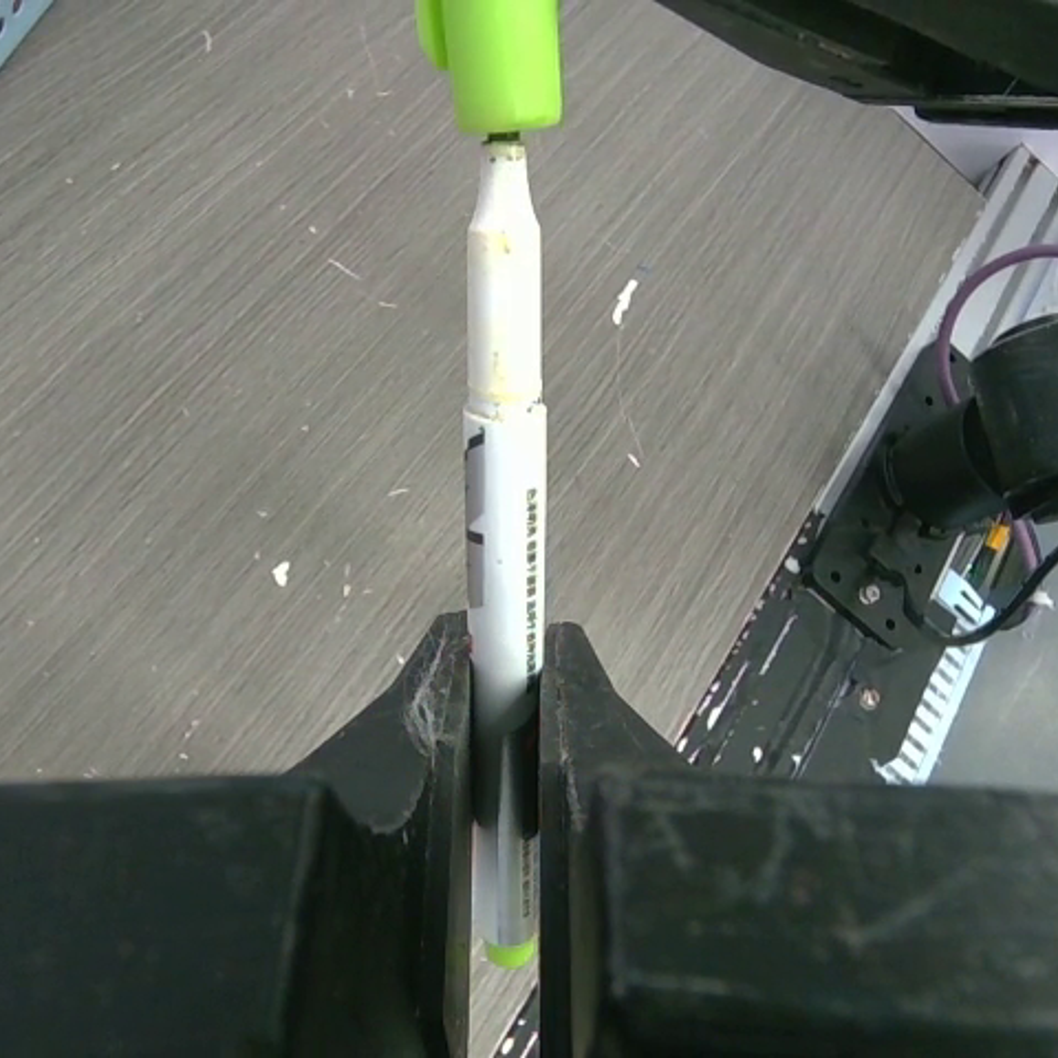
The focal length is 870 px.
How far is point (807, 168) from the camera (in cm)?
54.4
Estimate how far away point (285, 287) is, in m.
0.403
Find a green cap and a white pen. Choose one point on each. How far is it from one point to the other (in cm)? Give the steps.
Green cap: at (494, 45), depth ≈ 8.2 cm
White pen: at (503, 413), depth ≈ 9.8 cm
Difference across the image ≈ 3.3 cm
Depth difference = 9.8 − 8.2 = 1.6 cm
Total distance = √(difference across the image² + depth difference²) = √(3.3² + 1.6²) = 3.7 cm
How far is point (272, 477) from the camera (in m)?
0.377
